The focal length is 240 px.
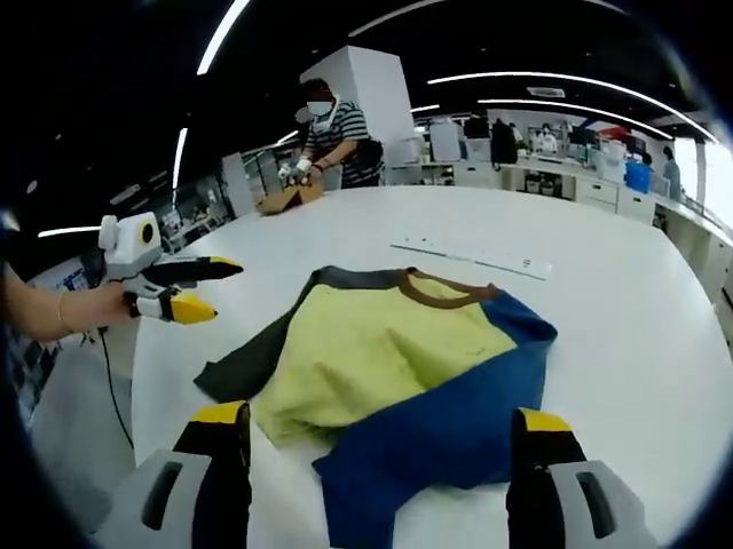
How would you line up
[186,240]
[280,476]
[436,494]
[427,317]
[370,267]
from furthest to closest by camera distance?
1. [186,240]
2. [370,267]
3. [427,317]
4. [280,476]
5. [436,494]

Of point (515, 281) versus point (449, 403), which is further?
point (515, 281)

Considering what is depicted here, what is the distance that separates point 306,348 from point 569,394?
231 millimetres

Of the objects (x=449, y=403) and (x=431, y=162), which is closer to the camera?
(x=449, y=403)

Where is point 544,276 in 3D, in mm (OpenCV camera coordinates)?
(247, -29, 295)

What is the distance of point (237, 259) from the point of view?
0.632 metres

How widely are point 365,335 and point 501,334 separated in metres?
0.134

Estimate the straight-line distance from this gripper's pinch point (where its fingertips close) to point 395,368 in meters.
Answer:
0.058

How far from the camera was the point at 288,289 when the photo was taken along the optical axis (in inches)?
15.80

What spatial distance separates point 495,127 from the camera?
62.12 inches

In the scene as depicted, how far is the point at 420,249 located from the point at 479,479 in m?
0.378

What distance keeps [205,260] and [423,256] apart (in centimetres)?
34.1

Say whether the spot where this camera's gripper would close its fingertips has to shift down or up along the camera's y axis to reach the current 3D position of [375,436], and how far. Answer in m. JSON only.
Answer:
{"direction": "down", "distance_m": 0.029}

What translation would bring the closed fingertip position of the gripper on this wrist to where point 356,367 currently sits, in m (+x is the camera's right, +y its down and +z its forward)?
(-0.025, -0.003, 0.045)

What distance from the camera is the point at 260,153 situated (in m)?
4.444

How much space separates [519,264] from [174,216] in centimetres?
575.9

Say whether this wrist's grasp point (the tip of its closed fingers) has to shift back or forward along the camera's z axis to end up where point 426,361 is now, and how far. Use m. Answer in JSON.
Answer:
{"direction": "forward", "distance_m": 0.055}

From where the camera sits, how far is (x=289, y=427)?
0.558ft

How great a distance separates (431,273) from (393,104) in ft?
10.430

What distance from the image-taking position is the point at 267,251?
61.8 centimetres

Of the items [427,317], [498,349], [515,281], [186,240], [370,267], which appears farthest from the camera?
[186,240]

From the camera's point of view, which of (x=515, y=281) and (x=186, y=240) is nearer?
(x=515, y=281)

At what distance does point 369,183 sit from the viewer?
1446 mm

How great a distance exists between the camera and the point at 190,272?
25.1cm

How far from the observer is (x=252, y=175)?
452.3 cm

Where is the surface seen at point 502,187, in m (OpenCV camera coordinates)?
(1.209, -1.049, 1.938)

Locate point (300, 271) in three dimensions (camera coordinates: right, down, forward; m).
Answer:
(-0.146, -0.047, 0.452)
